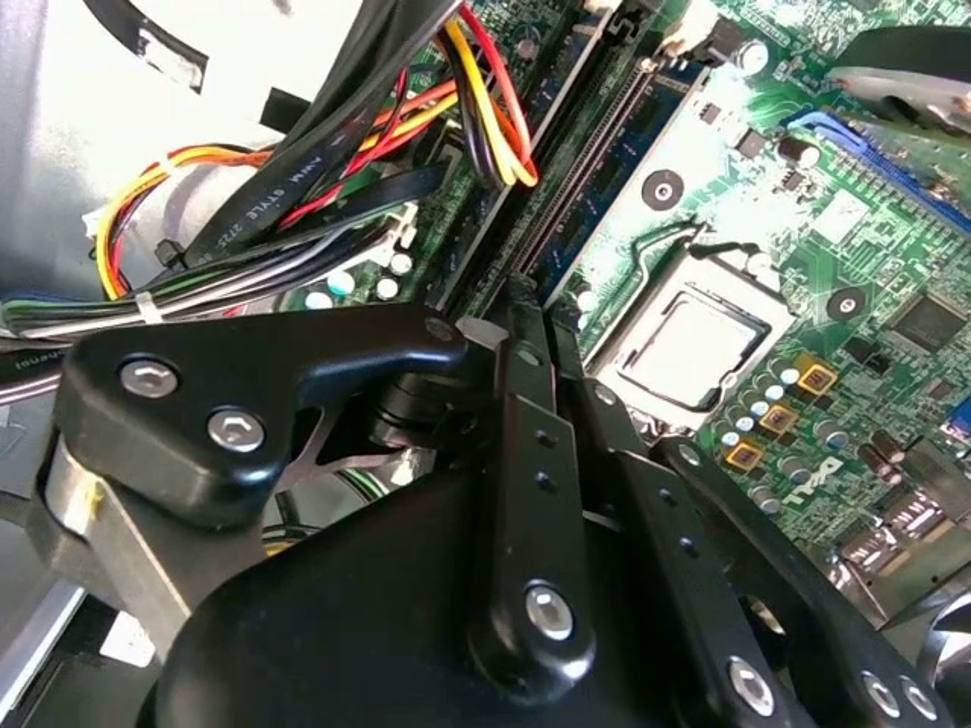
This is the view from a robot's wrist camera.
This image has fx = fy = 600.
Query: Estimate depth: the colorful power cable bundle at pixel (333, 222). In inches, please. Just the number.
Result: 4.7
